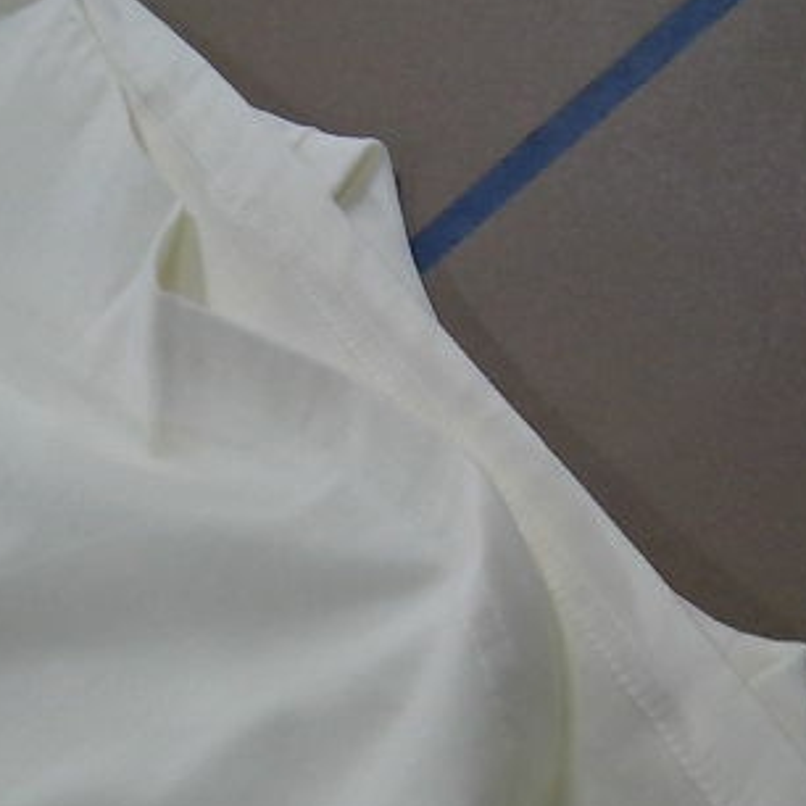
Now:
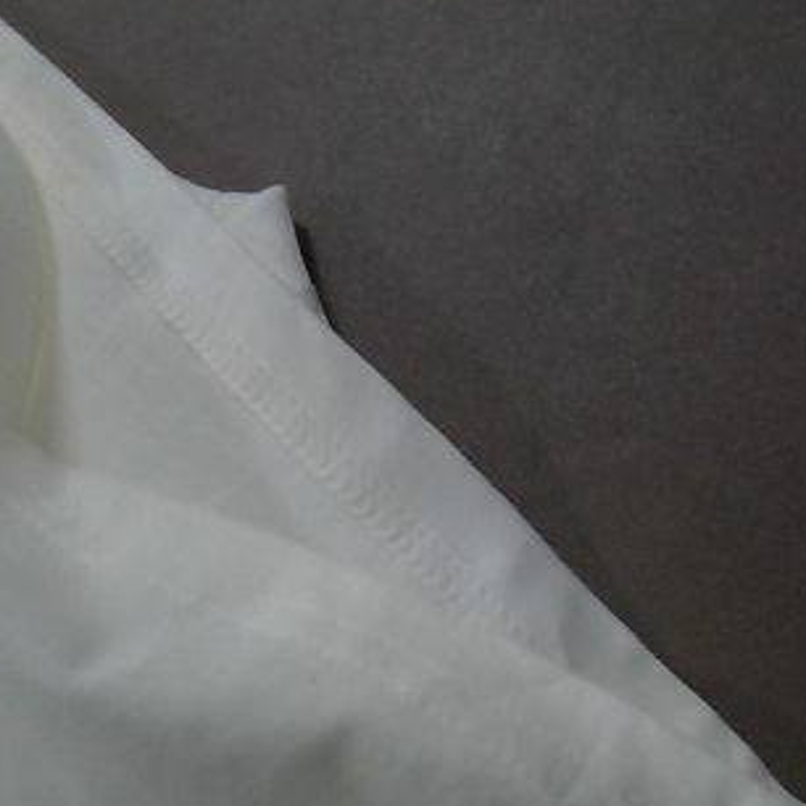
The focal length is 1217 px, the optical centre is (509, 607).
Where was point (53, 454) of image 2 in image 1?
out of view
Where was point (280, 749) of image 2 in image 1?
out of view
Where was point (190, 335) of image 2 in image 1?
[714, 796]
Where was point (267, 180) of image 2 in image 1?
[778, 621]
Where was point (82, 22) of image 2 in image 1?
[594, 429]
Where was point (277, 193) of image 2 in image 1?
[803, 654]
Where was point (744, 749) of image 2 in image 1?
out of view
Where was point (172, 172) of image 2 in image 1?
[693, 617]
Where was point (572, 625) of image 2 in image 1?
out of view
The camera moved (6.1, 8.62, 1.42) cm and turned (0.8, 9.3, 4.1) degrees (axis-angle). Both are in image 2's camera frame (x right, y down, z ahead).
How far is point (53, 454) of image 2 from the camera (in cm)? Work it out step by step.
In image 1: out of view, so can't triangulate
Estimated depth ≈ 22.6 cm
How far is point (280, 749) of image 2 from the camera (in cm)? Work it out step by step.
In image 1: out of view, so can't triangulate
Estimated depth ≈ 18.9 cm
